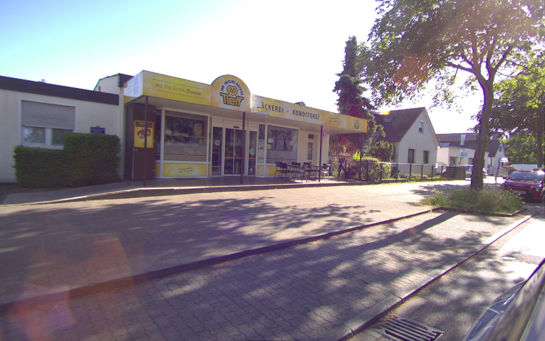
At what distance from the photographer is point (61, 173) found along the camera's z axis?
7.98m

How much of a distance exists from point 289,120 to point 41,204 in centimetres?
979

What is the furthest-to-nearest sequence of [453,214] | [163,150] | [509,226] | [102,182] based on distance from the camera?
1. [163,150]
2. [102,182]
3. [453,214]
4. [509,226]

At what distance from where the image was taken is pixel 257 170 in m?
13.7

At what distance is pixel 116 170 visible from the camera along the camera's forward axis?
402 inches

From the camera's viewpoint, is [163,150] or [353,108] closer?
[163,150]

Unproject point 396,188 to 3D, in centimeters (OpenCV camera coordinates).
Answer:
(631, 99, 1391)

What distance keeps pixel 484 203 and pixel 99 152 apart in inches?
499

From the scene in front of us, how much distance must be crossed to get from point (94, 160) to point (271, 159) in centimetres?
764

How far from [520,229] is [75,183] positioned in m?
12.2

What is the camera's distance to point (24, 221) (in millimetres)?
5002

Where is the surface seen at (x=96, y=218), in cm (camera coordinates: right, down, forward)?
(-329, 94, 538)

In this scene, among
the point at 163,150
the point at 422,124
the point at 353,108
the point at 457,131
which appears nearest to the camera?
the point at 163,150

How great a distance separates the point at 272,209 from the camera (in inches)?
277

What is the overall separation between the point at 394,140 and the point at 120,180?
58.0 feet

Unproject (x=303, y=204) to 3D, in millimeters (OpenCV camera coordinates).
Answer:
(988, 1015, 7982)

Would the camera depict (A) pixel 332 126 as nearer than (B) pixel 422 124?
Yes

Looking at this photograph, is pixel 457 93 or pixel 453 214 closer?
pixel 453 214

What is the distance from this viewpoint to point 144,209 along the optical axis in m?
6.26

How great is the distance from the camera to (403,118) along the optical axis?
26.0 metres

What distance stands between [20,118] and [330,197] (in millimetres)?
9929

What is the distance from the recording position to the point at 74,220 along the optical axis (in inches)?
203

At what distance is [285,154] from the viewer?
47.5ft
